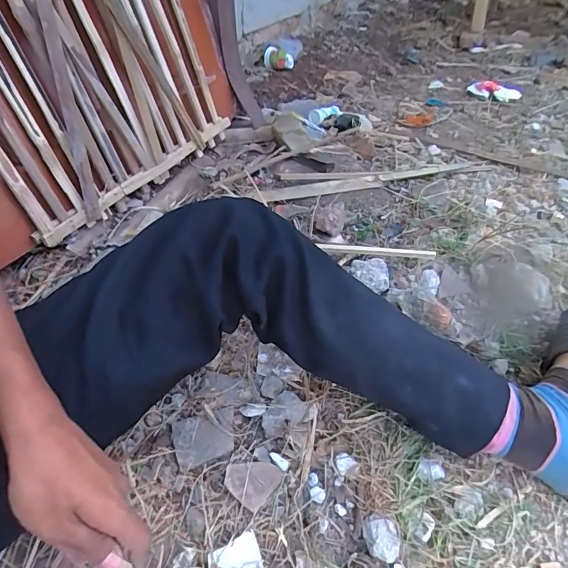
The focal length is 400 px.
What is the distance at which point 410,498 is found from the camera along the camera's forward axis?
0.406 m

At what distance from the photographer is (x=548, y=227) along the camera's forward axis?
0.766 metres

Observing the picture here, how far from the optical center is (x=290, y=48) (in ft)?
4.339

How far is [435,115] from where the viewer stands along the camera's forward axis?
1.096 meters

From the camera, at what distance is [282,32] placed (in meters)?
1.444

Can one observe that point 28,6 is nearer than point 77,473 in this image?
No

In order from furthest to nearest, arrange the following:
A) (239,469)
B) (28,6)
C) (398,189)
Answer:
(398,189) → (28,6) → (239,469)

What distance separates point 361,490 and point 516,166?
842 mm

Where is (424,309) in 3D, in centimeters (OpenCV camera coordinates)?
(19.1, 3.5, 54.3)

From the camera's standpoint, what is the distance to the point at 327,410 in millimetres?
491

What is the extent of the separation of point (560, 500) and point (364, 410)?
216 mm

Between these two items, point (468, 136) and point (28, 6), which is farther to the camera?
point (468, 136)

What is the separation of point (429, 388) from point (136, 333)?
11.33 inches

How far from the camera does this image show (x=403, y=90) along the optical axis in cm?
125.3

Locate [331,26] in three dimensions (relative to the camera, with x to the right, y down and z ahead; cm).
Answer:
(18.9, -101.7, 157.8)

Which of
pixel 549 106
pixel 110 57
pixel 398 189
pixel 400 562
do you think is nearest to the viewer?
pixel 400 562

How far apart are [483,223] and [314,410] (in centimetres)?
48.7

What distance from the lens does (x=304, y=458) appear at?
448mm

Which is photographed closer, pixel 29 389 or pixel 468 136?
pixel 29 389

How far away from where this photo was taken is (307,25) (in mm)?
1609

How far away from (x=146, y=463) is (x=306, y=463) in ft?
0.589

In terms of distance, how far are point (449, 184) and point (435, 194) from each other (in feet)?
0.219

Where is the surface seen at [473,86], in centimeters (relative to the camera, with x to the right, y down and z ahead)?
(56.1, -58.6, 118.4)
